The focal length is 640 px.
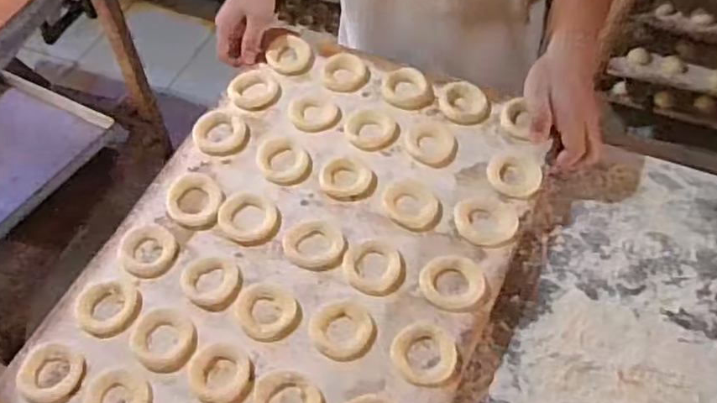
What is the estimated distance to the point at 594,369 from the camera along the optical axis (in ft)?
2.132

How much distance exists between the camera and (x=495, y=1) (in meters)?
0.892

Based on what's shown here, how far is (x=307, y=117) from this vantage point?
825 mm

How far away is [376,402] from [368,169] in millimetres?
286

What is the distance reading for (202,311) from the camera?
667mm

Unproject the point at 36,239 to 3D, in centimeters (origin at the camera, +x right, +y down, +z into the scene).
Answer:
(-87.4, 10.4, 169.2)

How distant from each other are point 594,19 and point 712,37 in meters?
0.942

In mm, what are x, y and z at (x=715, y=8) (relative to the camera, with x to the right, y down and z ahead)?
(799, -427, 1542)

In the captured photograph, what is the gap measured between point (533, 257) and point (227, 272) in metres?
0.349

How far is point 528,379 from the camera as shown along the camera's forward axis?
65.0 cm

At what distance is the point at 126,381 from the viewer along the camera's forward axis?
620mm

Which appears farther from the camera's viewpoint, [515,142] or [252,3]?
[252,3]

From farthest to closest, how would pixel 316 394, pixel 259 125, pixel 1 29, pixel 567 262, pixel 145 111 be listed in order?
pixel 145 111 > pixel 1 29 > pixel 259 125 > pixel 567 262 > pixel 316 394

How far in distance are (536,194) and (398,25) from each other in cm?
33.2

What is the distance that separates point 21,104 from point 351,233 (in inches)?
66.84

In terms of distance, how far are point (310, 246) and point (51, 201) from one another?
1.310 metres

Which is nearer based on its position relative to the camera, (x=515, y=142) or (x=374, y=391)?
(x=374, y=391)

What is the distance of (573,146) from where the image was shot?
758 mm

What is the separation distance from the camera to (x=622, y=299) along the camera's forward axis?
28.08 inches

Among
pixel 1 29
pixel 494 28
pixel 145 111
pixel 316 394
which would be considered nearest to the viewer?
pixel 316 394

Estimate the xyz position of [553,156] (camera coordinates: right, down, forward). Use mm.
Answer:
(227, -50, 775)

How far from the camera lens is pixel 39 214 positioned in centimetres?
172.7

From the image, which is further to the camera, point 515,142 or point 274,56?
point 274,56
